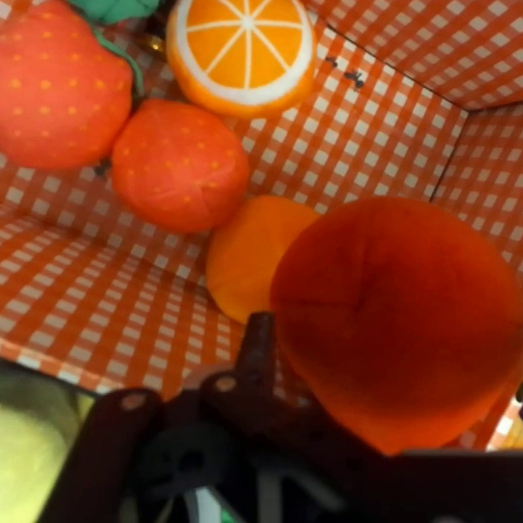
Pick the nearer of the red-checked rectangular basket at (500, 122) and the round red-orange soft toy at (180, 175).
the round red-orange soft toy
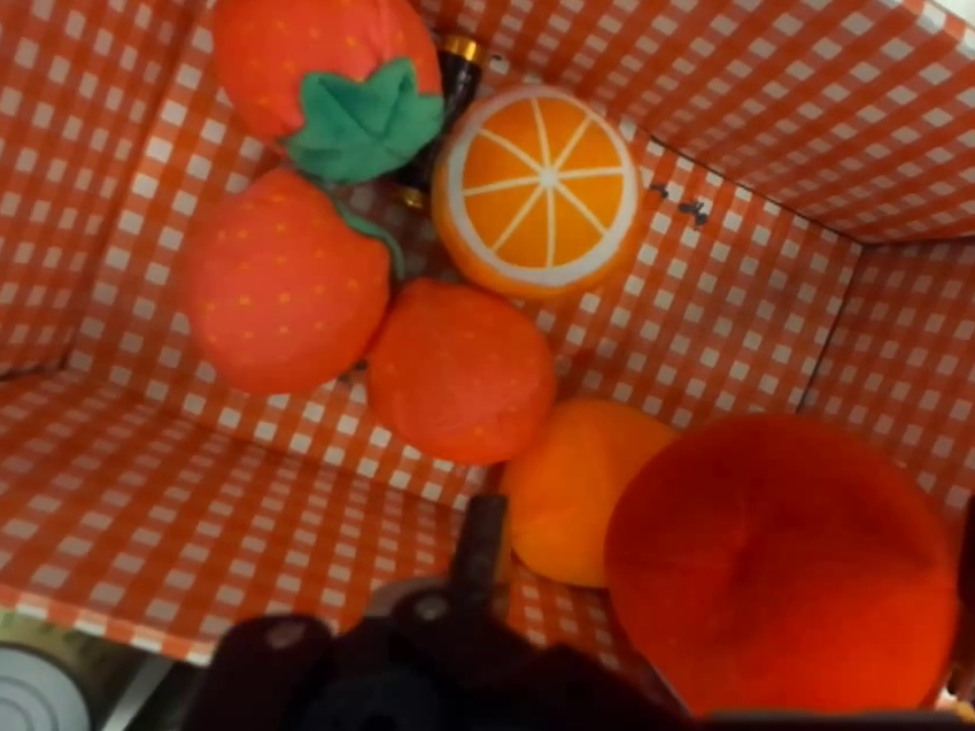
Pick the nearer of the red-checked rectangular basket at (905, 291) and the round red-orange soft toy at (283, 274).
the round red-orange soft toy
